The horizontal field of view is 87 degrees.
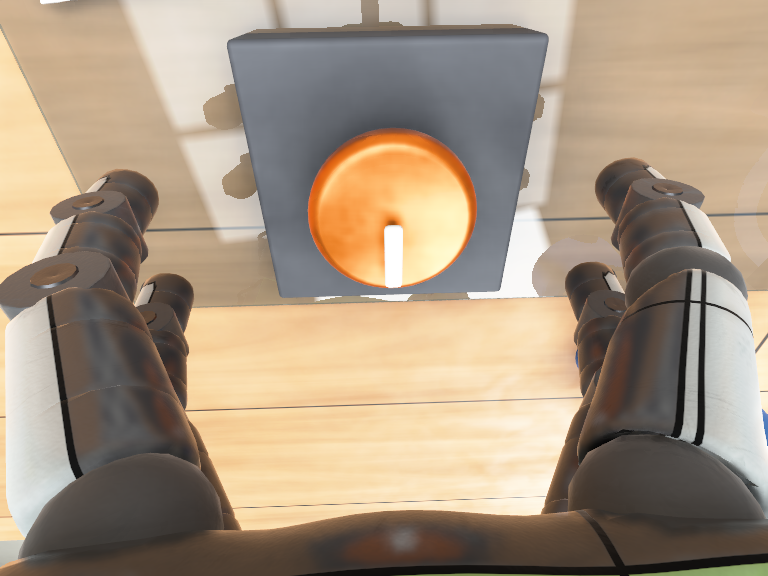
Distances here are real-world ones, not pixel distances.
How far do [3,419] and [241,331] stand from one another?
0.181 m

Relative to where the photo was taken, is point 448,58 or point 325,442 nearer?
point 448,58

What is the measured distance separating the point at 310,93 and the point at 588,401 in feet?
0.401

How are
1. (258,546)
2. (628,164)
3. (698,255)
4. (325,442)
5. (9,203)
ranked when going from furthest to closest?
1. (325,442)
2. (9,203)
3. (628,164)
4. (698,255)
5. (258,546)

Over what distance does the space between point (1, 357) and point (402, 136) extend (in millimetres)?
260

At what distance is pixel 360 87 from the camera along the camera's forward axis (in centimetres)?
13.2

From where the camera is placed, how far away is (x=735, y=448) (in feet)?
0.144

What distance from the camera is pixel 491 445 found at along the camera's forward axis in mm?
296

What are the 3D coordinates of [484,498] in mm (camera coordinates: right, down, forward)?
(84, 177, 342)

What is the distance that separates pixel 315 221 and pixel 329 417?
176 millimetres

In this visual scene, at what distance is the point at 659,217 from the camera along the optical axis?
0.294 feet

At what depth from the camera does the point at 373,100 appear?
0.441ft

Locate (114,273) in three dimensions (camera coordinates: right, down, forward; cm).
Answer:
(-5.0, -0.3, 7.6)

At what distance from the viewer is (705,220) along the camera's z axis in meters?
0.090

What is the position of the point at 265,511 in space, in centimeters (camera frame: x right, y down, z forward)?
(-10.0, 18.9, 34.4)

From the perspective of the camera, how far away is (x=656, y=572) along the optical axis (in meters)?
0.031

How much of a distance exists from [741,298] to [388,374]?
0.640ft

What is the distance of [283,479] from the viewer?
1.033 feet

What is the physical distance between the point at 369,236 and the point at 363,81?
5.0 cm

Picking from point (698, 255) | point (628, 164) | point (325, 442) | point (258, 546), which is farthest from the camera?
point (325, 442)

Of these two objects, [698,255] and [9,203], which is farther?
[9,203]

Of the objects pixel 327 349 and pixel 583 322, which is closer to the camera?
pixel 583 322

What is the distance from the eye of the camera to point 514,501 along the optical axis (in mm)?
347
